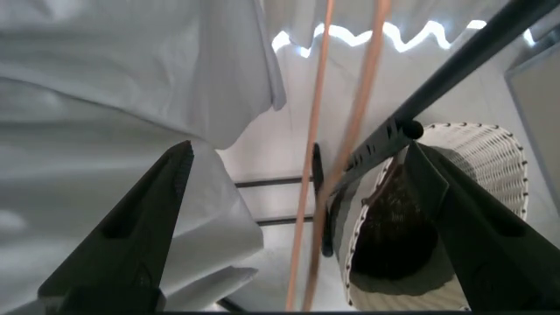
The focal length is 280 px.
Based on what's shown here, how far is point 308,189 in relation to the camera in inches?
42.16

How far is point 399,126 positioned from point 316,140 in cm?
77.5

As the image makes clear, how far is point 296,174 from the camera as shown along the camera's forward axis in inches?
42.48

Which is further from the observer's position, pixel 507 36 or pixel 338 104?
pixel 338 104

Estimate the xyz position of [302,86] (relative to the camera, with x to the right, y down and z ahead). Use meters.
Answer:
(0.103, -0.292, 1.169)

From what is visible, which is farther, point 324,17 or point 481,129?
point 324,17

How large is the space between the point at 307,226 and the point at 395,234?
311 millimetres

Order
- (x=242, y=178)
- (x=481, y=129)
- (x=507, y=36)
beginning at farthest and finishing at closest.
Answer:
(x=242, y=178) > (x=481, y=129) > (x=507, y=36)

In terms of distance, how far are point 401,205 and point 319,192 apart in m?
0.300

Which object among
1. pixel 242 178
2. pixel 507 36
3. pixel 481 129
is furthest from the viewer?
pixel 242 178

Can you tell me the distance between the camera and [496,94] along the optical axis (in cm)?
118.6

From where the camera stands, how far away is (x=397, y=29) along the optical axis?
120.9 cm

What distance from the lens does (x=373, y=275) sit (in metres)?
0.863

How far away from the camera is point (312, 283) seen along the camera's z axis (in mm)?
994

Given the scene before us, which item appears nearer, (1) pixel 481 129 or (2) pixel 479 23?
(1) pixel 481 129

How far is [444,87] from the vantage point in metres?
0.253

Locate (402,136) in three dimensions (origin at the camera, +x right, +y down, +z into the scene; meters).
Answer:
(0.148, -0.024, 0.334)

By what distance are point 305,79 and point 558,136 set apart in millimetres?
971

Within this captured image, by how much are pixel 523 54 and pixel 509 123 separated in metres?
0.334

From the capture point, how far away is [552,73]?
3.455 ft

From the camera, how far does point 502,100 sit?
1.182m

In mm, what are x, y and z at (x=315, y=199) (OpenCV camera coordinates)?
(142, 157, 1061)

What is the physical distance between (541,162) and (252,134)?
1.141 m
